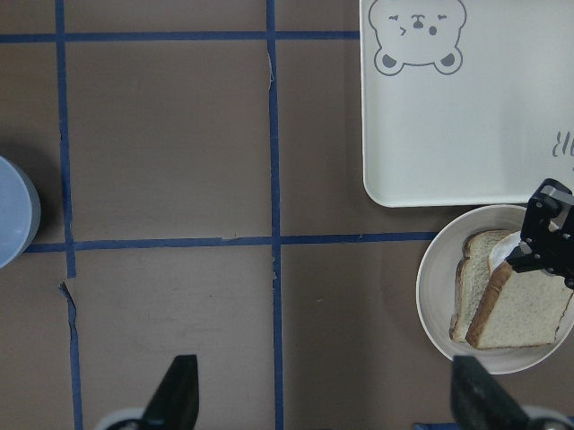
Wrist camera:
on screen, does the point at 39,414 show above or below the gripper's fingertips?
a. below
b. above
a
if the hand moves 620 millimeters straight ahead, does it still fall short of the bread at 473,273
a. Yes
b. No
b
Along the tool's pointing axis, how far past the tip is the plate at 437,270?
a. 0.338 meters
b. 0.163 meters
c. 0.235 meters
a
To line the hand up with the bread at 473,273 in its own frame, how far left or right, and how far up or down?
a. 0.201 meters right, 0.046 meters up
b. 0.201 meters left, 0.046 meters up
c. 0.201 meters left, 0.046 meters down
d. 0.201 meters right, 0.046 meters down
d
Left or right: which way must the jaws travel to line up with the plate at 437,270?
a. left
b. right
b
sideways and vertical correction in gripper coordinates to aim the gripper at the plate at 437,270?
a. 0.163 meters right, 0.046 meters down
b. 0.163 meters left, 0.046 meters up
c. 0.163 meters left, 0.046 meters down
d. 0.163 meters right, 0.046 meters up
a
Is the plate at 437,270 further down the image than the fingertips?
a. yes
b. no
b
